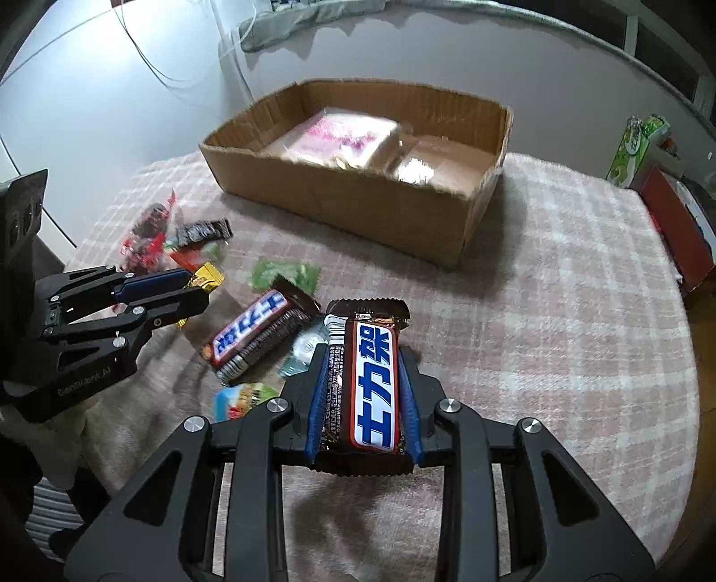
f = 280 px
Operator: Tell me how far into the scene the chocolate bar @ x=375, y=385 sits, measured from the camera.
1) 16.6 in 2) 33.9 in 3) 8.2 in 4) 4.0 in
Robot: 4) 4.0 in
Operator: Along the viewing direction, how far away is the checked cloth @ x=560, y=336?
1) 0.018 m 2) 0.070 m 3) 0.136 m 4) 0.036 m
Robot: 3) 0.136 m
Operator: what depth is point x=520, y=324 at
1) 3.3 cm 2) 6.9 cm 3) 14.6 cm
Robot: 3) 14.6 cm
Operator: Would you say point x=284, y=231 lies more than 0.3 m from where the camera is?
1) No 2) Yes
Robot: 1) No
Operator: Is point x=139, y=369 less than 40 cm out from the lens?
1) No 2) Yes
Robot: 2) Yes
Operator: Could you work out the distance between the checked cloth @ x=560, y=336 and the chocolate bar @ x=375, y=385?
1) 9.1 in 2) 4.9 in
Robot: 2) 4.9 in
